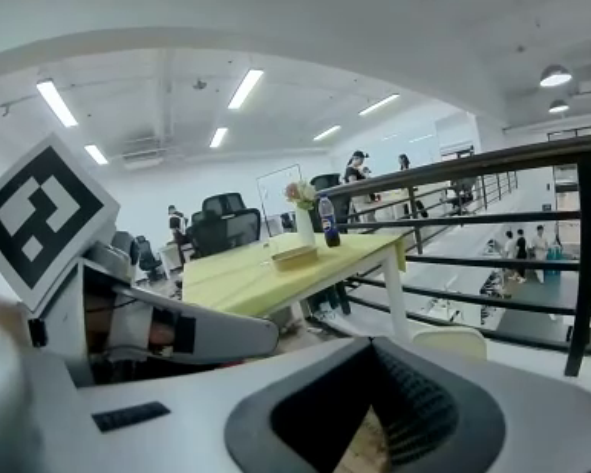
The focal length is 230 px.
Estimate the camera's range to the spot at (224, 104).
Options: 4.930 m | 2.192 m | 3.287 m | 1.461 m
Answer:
4.930 m
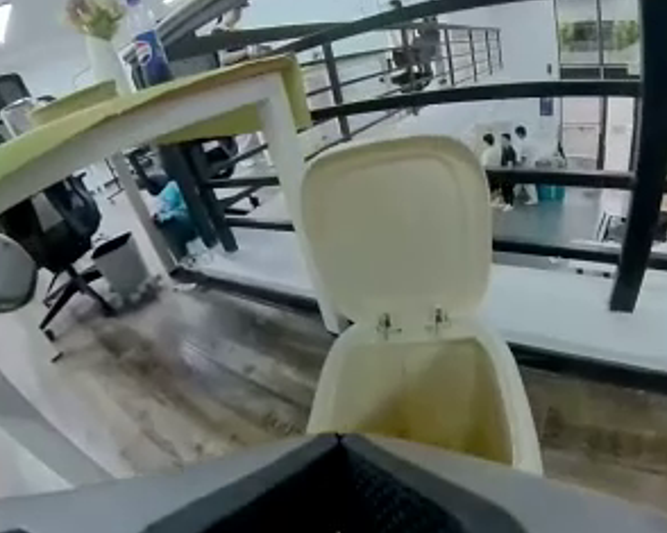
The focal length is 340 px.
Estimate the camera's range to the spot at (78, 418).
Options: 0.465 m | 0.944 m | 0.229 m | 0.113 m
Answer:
0.944 m
